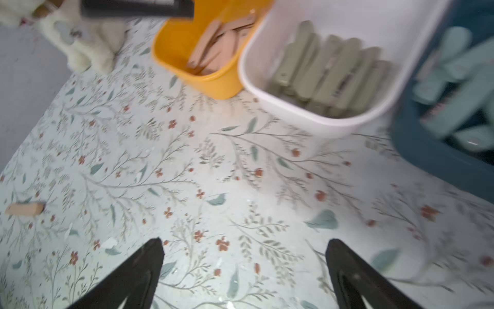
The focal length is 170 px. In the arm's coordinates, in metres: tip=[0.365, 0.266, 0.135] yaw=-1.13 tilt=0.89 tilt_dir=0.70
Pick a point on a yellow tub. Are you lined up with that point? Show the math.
Yellow tub: pixel (177, 36)
Going straight down, the gripper lands at: (276, 237)
Gap right in the image ~ -0.144 m
Gap up in the image ~ 0.297 m
Image right, in the arm's axes = (cos(yaw), sin(yaw)) = (cos(-1.13), sin(-1.13)) = (0.427, -0.904)
Image up, in the arm's axes = (-sin(yaw), cos(yaw)) = (0.904, 0.427)
Move = gap right * image right + gap up * image up = -0.144 * (0.427, -0.904) + 0.297 * (0.904, 0.427) = (0.207, 0.257) m
New position = tip + move = (0.365, 0.266) + (0.207, 0.257) = (0.572, 0.523) m
Length of the move = sqrt(0.207**2 + 0.257**2) = 0.330 m
Lined up (within 0.02 m)? 0.330 >= 0.02, so no
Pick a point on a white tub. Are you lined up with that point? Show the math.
White tub: pixel (395, 25)
Going straight down, the gripper lands at: (276, 237)
Gap right in the image ~ 0.179 m
Gap up in the image ~ 0.248 m
Image right, in the arm's axes = (cos(yaw), sin(yaw)) = (cos(-1.13), sin(-1.13)) = (0.427, -0.904)
Image up, in the arm's axes = (-sin(yaw), cos(yaw)) = (0.904, 0.427)
Move = gap right * image right + gap up * image up = 0.179 * (0.427, -0.904) + 0.248 * (0.904, 0.427) = (0.301, -0.056) m
New position = tip + move = (0.365, 0.266) + (0.301, -0.056) = (0.666, 0.210) m
Length of the move = sqrt(0.301**2 + (-0.056)**2) = 0.306 m
Lined up (within 0.02 m)? 0.306 >= 0.02, so no
